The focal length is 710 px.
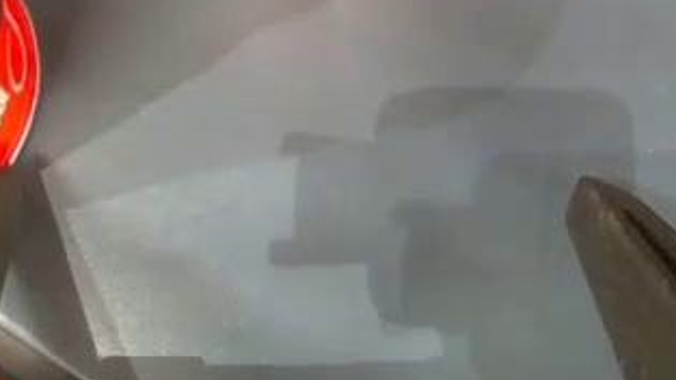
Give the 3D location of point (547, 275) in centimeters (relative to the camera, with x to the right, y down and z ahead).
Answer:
(3.9, 1.6, 14.0)

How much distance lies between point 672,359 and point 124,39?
10.5 cm

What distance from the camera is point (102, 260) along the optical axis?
4.89 inches

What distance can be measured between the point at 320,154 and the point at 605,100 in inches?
2.31

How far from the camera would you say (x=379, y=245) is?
13.5 cm

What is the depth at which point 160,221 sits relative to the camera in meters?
0.128

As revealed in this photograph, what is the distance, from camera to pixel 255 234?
13.1 cm

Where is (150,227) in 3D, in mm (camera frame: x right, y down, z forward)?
(-34, 7, 127)

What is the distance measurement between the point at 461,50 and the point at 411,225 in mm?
37

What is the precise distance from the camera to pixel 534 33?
15.2 centimetres

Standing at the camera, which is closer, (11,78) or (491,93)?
(11,78)

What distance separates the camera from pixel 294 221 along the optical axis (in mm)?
133

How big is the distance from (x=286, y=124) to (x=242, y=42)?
1.8cm

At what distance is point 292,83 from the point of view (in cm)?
13.9

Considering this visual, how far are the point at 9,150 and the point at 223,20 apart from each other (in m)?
0.048

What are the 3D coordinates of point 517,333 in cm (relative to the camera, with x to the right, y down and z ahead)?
(3.3, 2.7, 13.6)

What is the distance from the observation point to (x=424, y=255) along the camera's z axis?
0.447 ft

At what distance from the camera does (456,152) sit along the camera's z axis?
142mm

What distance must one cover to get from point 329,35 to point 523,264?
0.058 metres
